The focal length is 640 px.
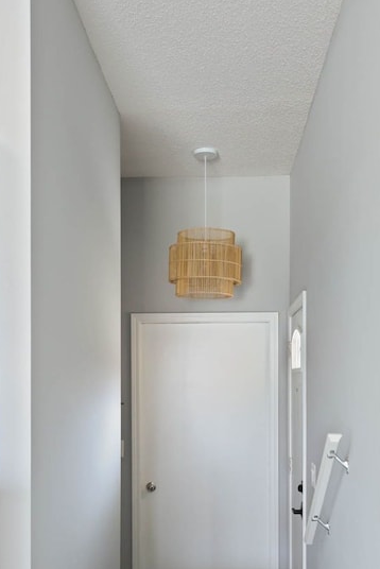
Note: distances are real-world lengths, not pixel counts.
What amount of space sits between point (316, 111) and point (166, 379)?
1.99m

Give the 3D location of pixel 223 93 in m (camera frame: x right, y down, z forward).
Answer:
(0.16, -0.88, 3.13)

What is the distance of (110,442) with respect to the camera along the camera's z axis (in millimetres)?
2871

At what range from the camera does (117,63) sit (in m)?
2.87

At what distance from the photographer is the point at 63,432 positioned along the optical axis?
202 centimetres

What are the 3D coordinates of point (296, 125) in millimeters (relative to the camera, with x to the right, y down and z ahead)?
(566, -827, 3491)

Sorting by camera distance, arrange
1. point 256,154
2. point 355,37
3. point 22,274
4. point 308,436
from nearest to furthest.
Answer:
1. point 22,274
2. point 355,37
3. point 308,436
4. point 256,154

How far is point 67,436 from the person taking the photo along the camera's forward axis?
6.81 feet

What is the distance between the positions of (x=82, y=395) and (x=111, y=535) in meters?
0.91

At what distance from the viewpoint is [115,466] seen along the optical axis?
2979mm

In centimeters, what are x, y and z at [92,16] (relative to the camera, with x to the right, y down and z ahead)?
(-35, -97, 252)

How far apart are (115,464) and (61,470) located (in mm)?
1038

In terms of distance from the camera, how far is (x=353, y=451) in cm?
193

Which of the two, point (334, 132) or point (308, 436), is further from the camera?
point (308, 436)

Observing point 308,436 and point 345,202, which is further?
point 308,436

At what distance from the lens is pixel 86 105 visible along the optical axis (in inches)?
102

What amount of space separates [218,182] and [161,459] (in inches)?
74.0

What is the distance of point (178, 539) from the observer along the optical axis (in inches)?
159

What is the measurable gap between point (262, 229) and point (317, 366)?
5.29ft

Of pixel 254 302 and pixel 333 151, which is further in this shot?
pixel 254 302

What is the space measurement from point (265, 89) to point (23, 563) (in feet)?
7.63

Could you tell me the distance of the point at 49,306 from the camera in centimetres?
194

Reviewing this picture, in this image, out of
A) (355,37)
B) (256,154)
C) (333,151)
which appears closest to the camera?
(355,37)
